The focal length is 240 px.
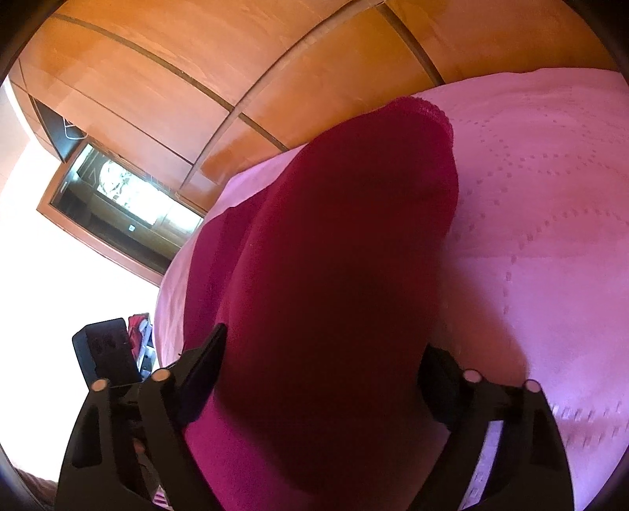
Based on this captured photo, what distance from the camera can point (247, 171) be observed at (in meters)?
0.650

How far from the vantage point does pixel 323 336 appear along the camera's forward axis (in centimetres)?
9.0

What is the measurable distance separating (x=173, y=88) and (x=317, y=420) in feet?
2.052

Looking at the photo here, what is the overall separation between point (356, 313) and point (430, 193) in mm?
73

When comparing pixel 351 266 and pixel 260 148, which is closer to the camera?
pixel 351 266

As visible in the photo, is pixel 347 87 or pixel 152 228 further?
pixel 152 228

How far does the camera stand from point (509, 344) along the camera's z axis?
8.9 centimetres

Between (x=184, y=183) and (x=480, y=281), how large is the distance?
1.007 meters

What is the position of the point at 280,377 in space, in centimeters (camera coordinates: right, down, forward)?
(-1.3, 4.5, 8.5)

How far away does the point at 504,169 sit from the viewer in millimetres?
133

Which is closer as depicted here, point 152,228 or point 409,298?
point 409,298

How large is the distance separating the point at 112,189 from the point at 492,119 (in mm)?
3473

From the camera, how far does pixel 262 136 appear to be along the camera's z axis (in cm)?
51.0

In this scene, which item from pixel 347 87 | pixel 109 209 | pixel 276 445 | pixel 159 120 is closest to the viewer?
pixel 276 445

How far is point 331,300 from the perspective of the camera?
94 mm

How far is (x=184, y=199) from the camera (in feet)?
3.288

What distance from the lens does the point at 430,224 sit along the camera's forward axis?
0.357 ft

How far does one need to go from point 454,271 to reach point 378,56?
0.327m

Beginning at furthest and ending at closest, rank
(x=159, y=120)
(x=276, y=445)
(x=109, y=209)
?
(x=109, y=209) > (x=159, y=120) > (x=276, y=445)

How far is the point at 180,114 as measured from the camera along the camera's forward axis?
46.3 cm

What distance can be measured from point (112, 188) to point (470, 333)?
3469mm

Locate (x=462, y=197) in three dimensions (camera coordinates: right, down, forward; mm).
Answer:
(113, -47, 153)

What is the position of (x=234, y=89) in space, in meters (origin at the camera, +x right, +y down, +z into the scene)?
(-0.156, -0.341, 0.376)
